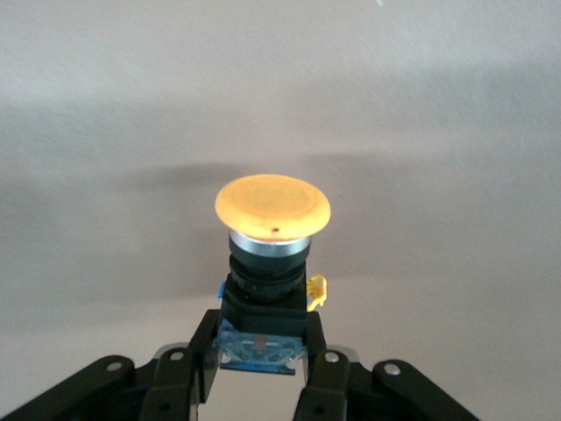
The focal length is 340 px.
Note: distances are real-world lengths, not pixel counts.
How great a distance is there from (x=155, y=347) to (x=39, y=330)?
81 mm

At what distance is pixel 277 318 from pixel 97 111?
154mm

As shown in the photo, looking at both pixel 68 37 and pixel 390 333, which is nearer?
pixel 68 37

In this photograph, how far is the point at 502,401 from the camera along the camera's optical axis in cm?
26.7

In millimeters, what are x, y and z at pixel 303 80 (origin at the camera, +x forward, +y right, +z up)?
(185, 11, 73)

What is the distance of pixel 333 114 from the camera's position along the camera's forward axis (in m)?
0.191

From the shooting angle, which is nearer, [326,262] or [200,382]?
[200,382]

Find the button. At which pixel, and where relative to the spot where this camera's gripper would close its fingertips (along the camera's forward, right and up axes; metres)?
(271,238), offset (-0.062, 0.007, 0.055)

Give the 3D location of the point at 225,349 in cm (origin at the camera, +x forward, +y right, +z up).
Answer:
(13.2, -2.2, -5.3)

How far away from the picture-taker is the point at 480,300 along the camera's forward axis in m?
0.234

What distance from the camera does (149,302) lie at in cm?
23.1

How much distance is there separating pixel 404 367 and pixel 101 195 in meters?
0.188

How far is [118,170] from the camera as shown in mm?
200

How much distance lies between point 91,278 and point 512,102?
0.919ft

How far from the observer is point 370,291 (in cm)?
23.0

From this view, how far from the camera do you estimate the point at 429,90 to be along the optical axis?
0.617 ft

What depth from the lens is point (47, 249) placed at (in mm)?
217

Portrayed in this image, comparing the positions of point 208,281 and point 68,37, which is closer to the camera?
point 68,37
